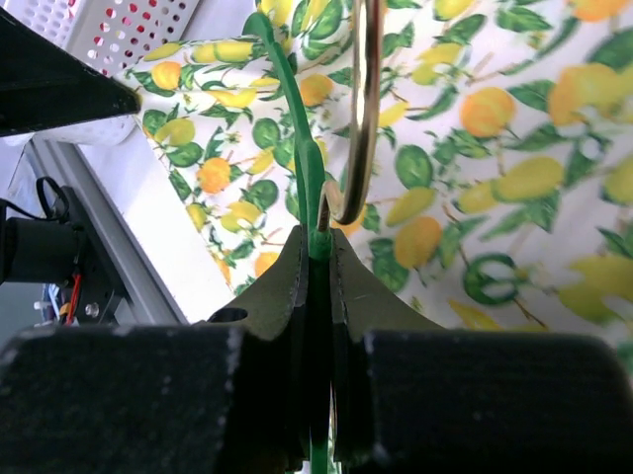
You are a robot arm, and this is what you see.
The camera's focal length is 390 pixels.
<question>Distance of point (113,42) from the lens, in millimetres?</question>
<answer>312 mm</answer>
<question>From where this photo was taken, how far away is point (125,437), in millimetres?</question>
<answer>37 mm</answer>
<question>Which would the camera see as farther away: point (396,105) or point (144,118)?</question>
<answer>point (144,118)</answer>
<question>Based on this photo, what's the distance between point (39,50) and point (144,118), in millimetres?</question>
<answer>66 mm</answer>
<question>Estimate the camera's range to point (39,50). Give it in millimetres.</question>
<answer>217 mm</answer>
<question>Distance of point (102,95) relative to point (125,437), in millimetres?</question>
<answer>266 mm</answer>
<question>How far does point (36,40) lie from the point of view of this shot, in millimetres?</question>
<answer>215 mm</answer>
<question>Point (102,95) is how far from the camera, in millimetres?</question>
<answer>247 mm</answer>
